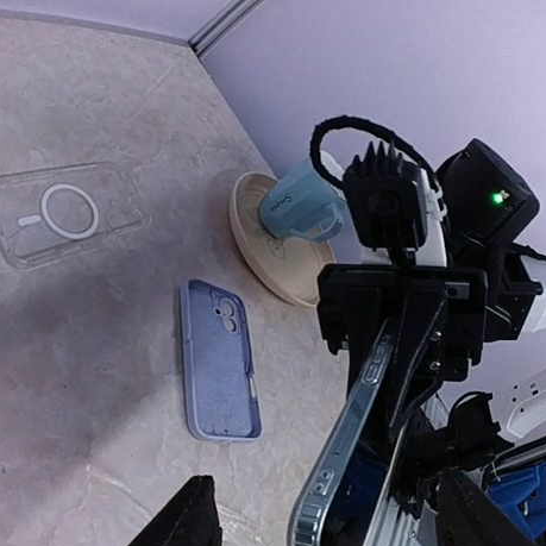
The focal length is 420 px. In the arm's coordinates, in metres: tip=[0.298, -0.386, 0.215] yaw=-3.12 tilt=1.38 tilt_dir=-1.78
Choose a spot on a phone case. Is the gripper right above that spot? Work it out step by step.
Phone case: pixel (219, 374)
Where the gripper would land: (60, 538)
Gap right in the picture ≈ 0.096 m
Gap up in the picture ≈ 0.177 m
Picture right, in the arm's axes = (cos(yaw), sin(yaw)) = (cos(-3.12), sin(-3.12)) = (-1.000, -0.022)
Picture up, in the arm's axes = (-sin(yaw), cos(yaw)) = (0.022, -1.000)
Move = gap right · picture right + gap up · picture up = 0.096 · (-1.000, -0.022) + 0.177 · (0.022, -1.000) = (-0.092, -0.179) m
Target = tip + move = (0.298, -0.386) + (-0.092, -0.179) = (0.206, -0.565) m
Distance to move = √((-0.092)² + (-0.179)²) = 0.201 m
Lined up (within 0.02 m)? 0.201 ≥ 0.02, so no
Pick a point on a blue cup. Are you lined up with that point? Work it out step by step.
Blue cup: pixel (303, 208)
Where the gripper would land: (60, 538)
Gap right in the picture ≈ 0.119 m
Gap up in the picture ≈ 0.394 m
Picture right, in the arm's axes = (cos(yaw), sin(yaw)) = (cos(-3.12), sin(-3.12)) = (-1.000, -0.022)
Picture up, in the arm's axes = (-sin(yaw), cos(yaw)) = (0.022, -1.000)
Move = gap right · picture right + gap up · picture up = 0.119 · (-1.000, -0.022) + 0.394 · (0.022, -1.000) = (-0.110, -0.397) m
Target = tip + move = (0.298, -0.386) + (-0.110, -0.397) = (0.188, -0.783) m
Distance to move = √((-0.110)² + (-0.397)²) = 0.412 m
Lined up (within 0.02 m)? 0.412 ≥ 0.02, so no
